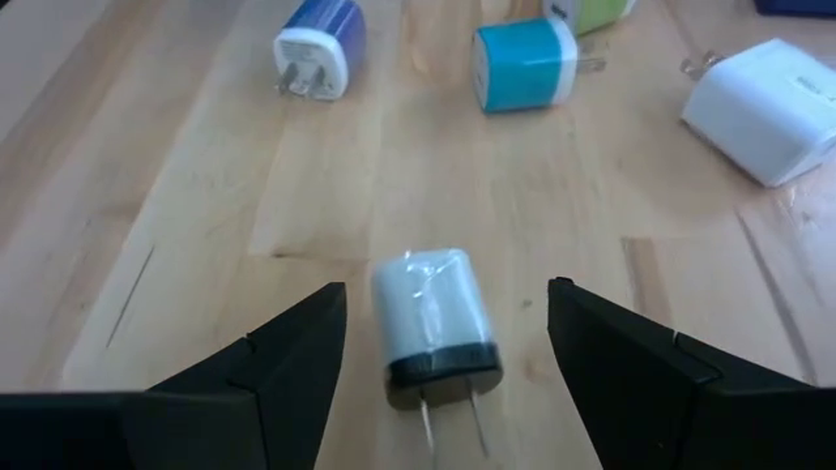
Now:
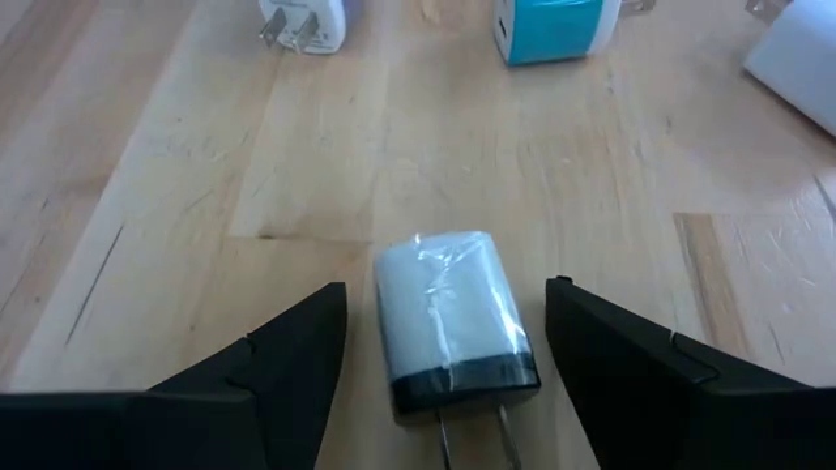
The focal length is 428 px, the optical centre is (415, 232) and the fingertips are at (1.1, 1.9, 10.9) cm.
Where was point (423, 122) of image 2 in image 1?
[413, 159]
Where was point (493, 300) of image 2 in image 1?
[467, 302]
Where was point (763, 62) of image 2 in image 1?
[694, 114]
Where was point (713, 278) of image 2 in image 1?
[652, 293]
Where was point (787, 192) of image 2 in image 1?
[712, 221]
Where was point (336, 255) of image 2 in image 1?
[339, 270]
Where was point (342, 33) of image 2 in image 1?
[345, 83]
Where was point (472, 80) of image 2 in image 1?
[454, 124]
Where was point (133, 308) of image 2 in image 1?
[165, 315]
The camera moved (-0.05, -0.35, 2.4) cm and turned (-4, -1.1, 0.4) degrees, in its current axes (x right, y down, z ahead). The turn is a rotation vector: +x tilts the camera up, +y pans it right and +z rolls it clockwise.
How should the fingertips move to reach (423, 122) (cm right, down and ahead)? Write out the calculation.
In image 1: (413, 159)
Lens distortion: small
Corrected for the turn = (413, 159) rotated by (4, 1.1, -0.4) degrees = (421, 128)
Parallax in y = 128 − 122 = 6 px, too small to triangulate
Estimated depth ≈ 14.5 cm
Right of the camera = (x − centre x) × depth ÷ focal length = (423 − 415) × 14.5 ÷ 428 = 0.3 cm
Down from the camera = (y − centre y) × depth ÷ focal length = (122 − 232) × 14.5 ÷ 428 = -3.7 cm
Offset = (right, down, depth) − fingertips = (0.3, -3.7, 14.5) − (1.1, 1.9, 10.9) = (-0.8, -5.6, 3.6) cm
Is that point where the fingertips would close? no
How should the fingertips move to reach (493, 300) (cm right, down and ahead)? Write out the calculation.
In image 1: (467, 302)
Lens distortion: small
Corrected for the turn = (467, 302) rotated by (4, 1.1, -0.4) degrees = (475, 271)
Parallax in y = 271 − 300 = -29 px
Pixels from centre = 271 − 232 = 39 px
Depth = (focal length × move down − pixels from centre × move ahead) ÷ parallax = (428 × (-0.35) − 39 × 2.4) ÷ (-29) = (-149.8 − 93.6) ÷ (-29) = -243.4 ÷ (-29) = 8.4 cm
Right of the camera = (x − centre x) × depth ÷ focal length = (493 − 415) × 8.4 ÷ 428 = 1.5 cm
Down from the camera = (y − centre y) × depth ÷ focal length = (300 − 232) × 8.4 ÷ 428 = 1.3 cm
Offset = (right, down, depth) − fingertips = (1.5, 1.3, 8.4) − (1.1, 1.9, 10.9) = (0.4, -0.6, -2.5) cm
Is that point where the fingertips would close? maybe
